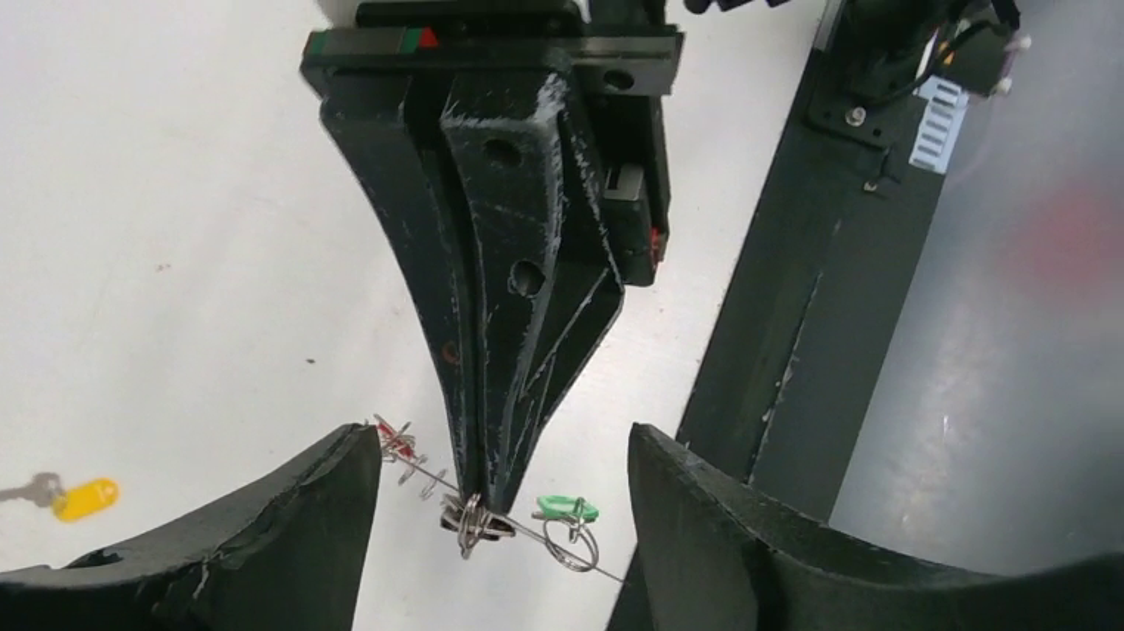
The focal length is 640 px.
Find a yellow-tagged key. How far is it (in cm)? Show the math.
Position in the image: (87, 497)
Opposite edges: (53, 512), (117, 488)
Size in the image = √((117 − 53)² + (512 − 488)²) = 68 px
True size ≈ 5.1 cm
Depth = focal length × true size / size in the image = 640 × 5.1 / 68 = 48.0 cm
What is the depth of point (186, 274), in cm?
48.9
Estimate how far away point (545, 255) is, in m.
0.143
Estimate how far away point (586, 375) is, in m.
0.479
